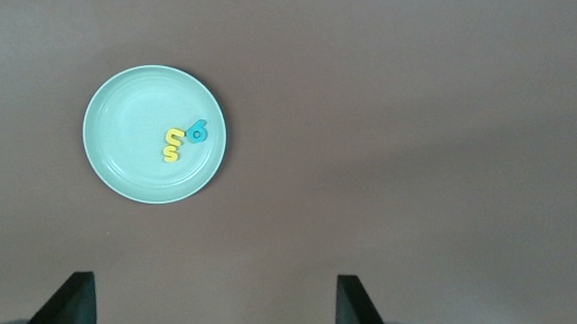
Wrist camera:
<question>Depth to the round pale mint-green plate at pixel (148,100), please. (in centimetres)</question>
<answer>58.8 centimetres</answer>
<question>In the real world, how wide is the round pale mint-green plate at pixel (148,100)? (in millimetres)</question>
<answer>198 millimetres</answer>
